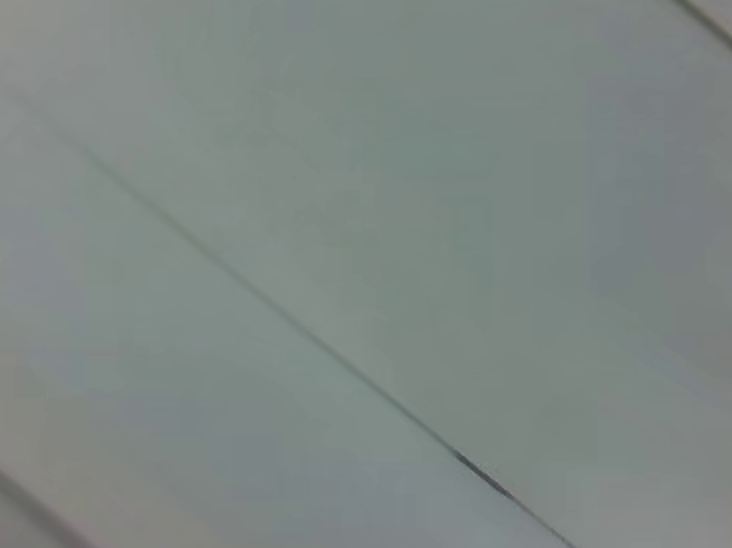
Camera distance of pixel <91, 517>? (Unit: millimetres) 1155
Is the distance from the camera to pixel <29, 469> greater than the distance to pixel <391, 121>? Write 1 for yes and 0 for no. 1
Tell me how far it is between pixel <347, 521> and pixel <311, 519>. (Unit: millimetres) 40
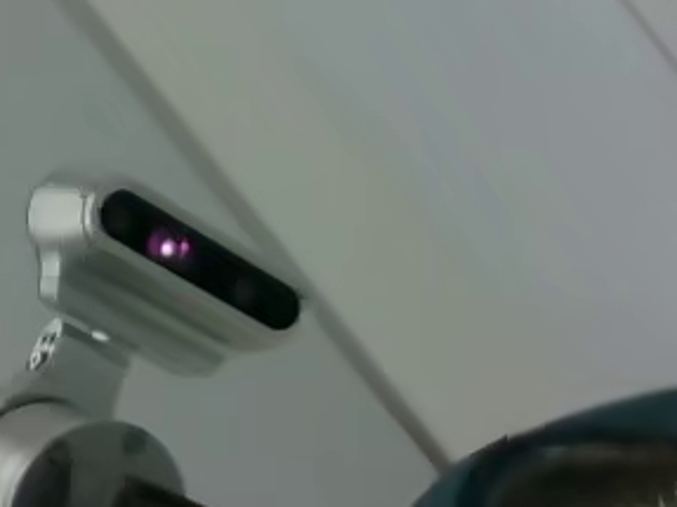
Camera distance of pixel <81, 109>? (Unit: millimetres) 1265
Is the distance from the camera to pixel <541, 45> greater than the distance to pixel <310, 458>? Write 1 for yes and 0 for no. 0
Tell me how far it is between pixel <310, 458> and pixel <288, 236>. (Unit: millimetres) 233
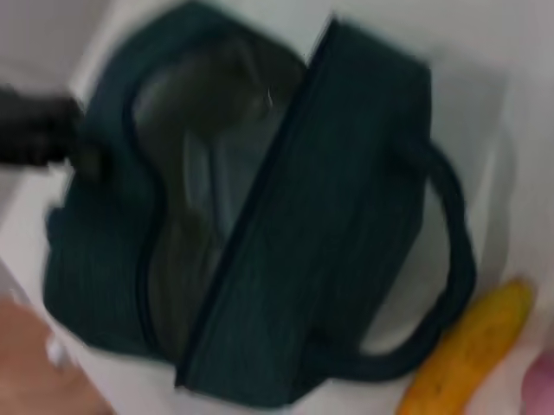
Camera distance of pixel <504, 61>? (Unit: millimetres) 310
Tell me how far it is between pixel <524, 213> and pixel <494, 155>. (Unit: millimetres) 38
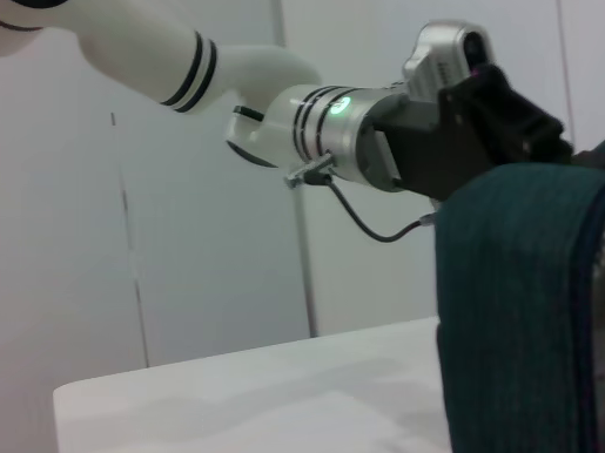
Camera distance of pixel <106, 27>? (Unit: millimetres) 408
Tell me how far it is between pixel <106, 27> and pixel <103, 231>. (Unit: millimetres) 967
